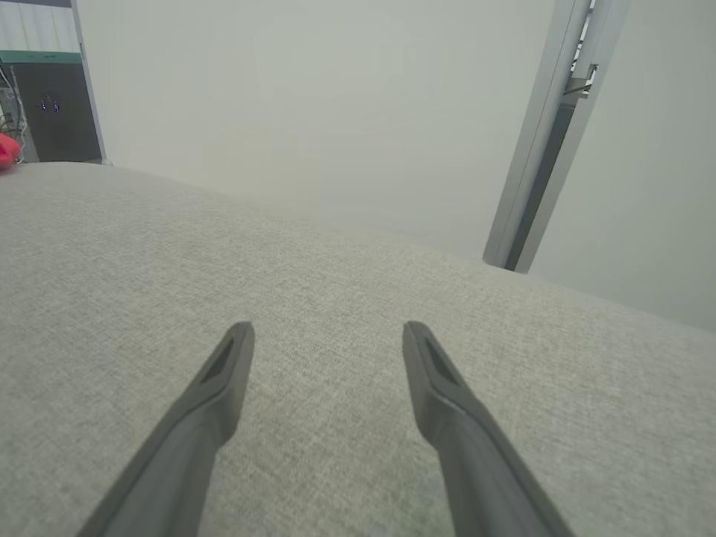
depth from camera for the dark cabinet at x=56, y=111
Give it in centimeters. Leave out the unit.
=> 137.0
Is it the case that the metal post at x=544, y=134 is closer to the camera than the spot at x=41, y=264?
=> no
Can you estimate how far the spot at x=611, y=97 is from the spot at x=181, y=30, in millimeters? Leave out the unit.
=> 727
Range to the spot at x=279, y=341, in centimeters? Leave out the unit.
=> 13.9
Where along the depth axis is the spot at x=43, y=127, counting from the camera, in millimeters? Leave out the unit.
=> 1357
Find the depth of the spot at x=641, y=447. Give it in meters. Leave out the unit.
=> 0.115
